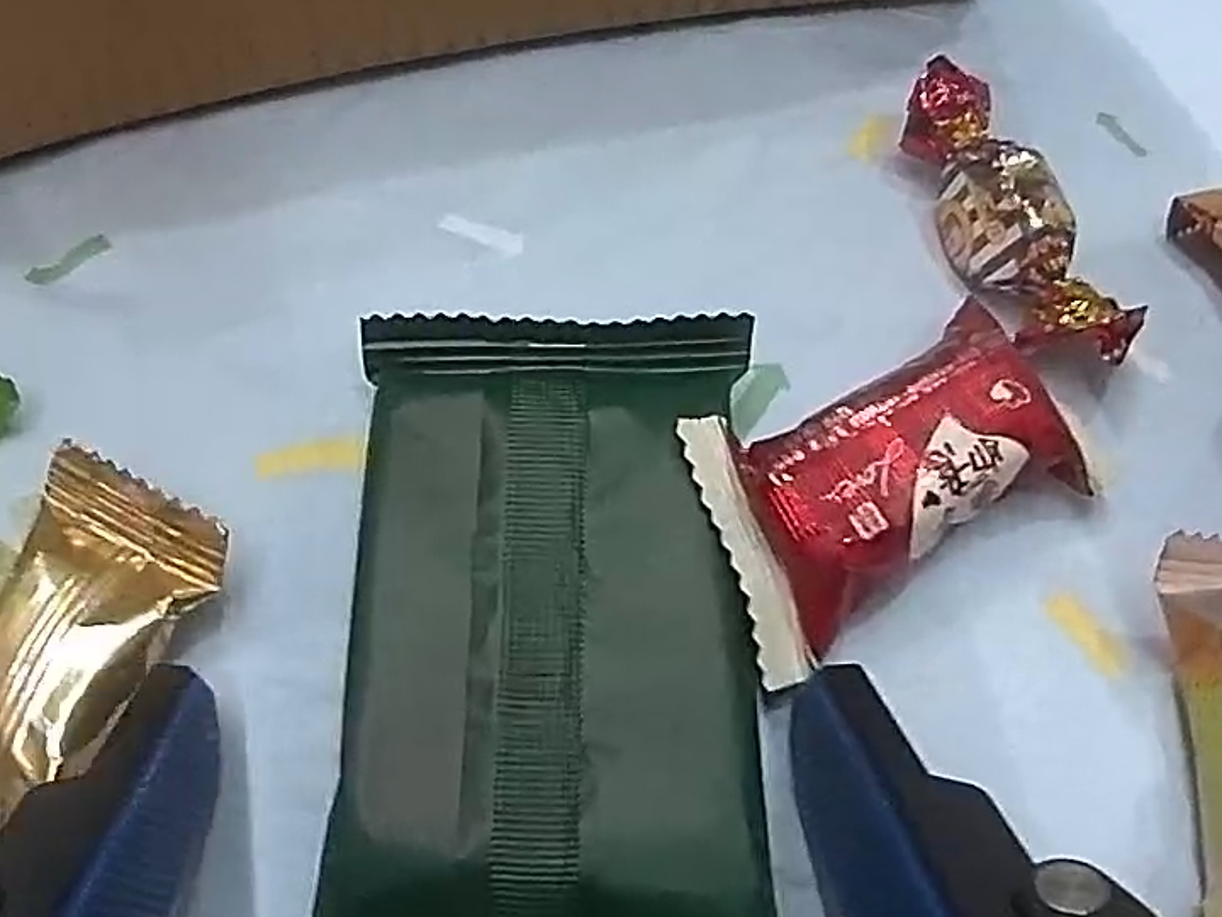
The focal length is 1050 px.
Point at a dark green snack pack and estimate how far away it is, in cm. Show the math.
Position in the image: (549, 671)
Edge pixels: (343, 681), (764, 681)
Size in pixels = 764 - 343 = 421 px
Physical size ≈ 4.8 cm
Distance from the camera = focal length × physical size / size in pixels = 1050 × 4.8 / 421 = 12.0 cm
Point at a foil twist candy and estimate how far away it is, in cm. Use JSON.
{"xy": [1007, 211], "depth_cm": 15.0}
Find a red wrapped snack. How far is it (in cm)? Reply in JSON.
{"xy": [905, 484], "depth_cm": 12.0}
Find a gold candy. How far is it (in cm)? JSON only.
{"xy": [73, 654], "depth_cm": 11.7}
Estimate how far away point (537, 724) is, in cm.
11.2
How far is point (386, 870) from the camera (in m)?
0.105
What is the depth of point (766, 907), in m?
0.103
